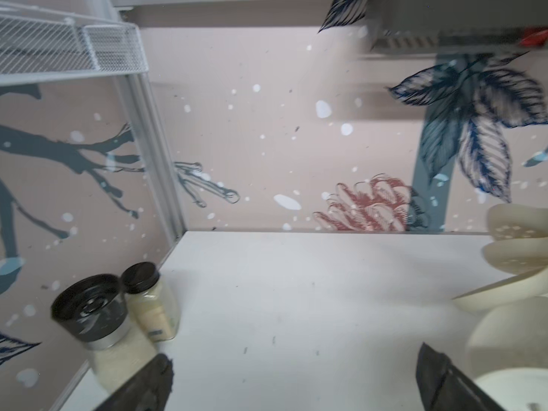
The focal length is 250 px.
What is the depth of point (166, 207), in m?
0.575
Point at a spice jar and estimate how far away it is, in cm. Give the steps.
Pixel: (153, 309)
Edge pixels: (133, 265), (168, 339)
Size in the image = sqrt((168 - 133)^2 + (339 - 265)^2) = 82 px
True size ≈ 11.1 cm
Distance = focal length * true size / size in the image = 250 * 11.1 / 82 = 33.8 cm
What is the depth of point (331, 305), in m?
0.403
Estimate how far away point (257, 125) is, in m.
0.516
